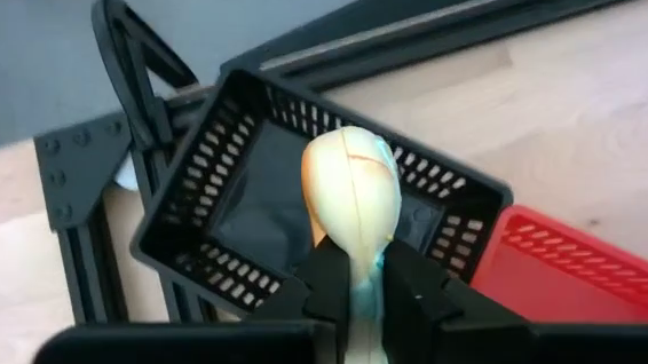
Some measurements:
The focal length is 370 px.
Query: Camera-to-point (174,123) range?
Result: 0.222 m.
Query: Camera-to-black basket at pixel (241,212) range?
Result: 0.231 m.
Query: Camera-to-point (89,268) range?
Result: 0.218 m.
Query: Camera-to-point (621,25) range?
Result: 0.229 m.
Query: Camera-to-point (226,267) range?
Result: 0.205 m.
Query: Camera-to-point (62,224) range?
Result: 0.216 m.
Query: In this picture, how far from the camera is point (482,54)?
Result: 0.233 m.
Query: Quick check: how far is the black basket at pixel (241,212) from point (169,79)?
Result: 0.113 m.
